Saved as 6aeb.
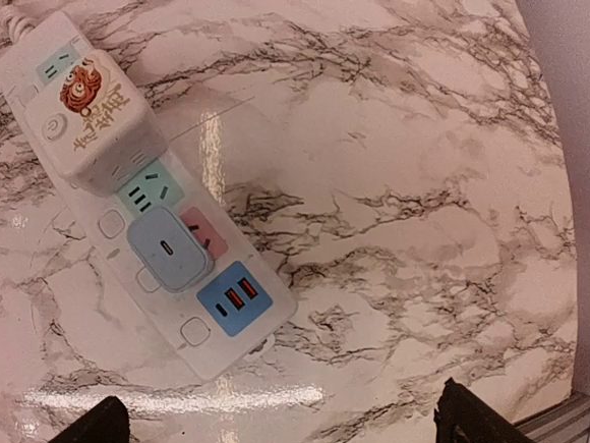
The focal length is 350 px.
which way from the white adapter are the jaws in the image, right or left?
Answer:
right
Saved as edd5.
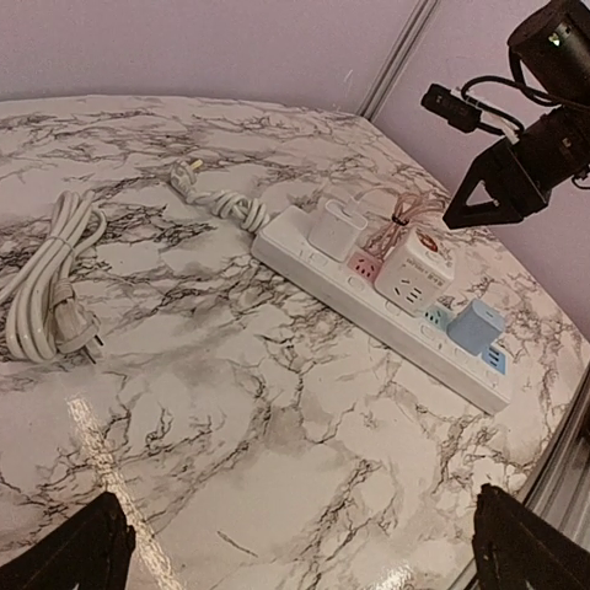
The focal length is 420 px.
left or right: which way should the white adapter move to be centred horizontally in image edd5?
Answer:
left
